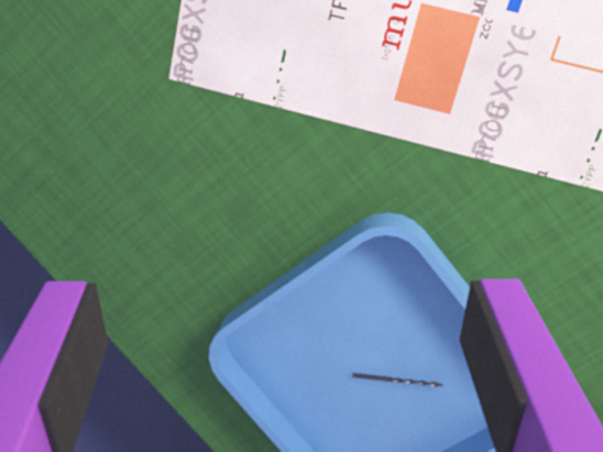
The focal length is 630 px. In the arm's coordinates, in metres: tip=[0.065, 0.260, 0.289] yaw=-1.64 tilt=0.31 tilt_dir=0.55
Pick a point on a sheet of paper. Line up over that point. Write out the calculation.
Sheet of paper: at (438, 36)
Going straight down, the gripper lands at: (361, 113)
Offset right in the image ~ 0.042 m
Offset up in the image ~ 0.045 m
Image right, in the arm's axes = (cos(yaw), sin(yaw)) = (cos(-1.64), sin(-1.64)) = (-0.069, -0.998)
Image up, in the arm's axes = (-sin(yaw), cos(yaw)) = (0.998, -0.069)
Move = offset right * image right + offset up * image up = 0.042 * (-0.069, -0.998) + 0.045 * (0.998, -0.069) = (0.042, -0.045) m
Goal = tip + move = (0.065, 0.260) + (0.042, -0.045) = (0.107, 0.215) m
Length of the move = sqrt(0.042**2 + (-0.045)**2) = 0.062 m
Lined up already (within 0.02 m)? 0.062 >= 0.02, so no
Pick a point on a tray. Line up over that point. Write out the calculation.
Tray: at (359, 333)
Going straight down, the gripper lands at: (361, 113)
Offset right in the image ~ 0.004 m
Offset up in the image ~ -0.145 m
Image right, in the arm's axes = (cos(yaw), sin(yaw)) = (cos(-1.64), sin(-1.64)) = (-0.069, -0.998)
Image up, in the arm's axes = (-sin(yaw), cos(yaw)) = (0.998, -0.069)
Move = offset right * image right + offset up * image up = 0.004 * (-0.069, -0.998) + (-0.145) * (0.998, -0.069) = (-0.145, 0.006) m
Goal = tip + move = (0.065, 0.260) + (-0.145, 0.006) = (-0.080, 0.266) m
Length of the move = sqrt((-0.145)**2 + 0.006**2) = 0.145 m
Lined up already (within 0.02 m)? 0.145 >= 0.02, so no
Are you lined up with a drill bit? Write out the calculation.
Drill bit: at (395, 379)
Going straight down, the gripper lands at: (361, 113)
Offset right in the image ~ 0.029 m
Offset up in the image ~ -0.175 m
Image right, in the arm's axes = (cos(yaw), sin(yaw)) = (cos(-1.64), sin(-1.64)) = (-0.069, -0.998)
Image up, in the arm's axes = (-sin(yaw), cos(yaw)) = (0.998, -0.069)
Move = offset right * image right + offset up * image up = 0.029 * (-0.069, -0.998) + (-0.175) * (0.998, -0.069) = (-0.177, -0.017) m
Goal = tip + move = (0.065, 0.260) + (-0.177, -0.017) = (-0.112, 0.243) m
Length of the move = sqrt((-0.177)**2 + (-0.017)**2) = 0.178 m
Lined up (within 0.02 m)? 0.178 >= 0.02, so no
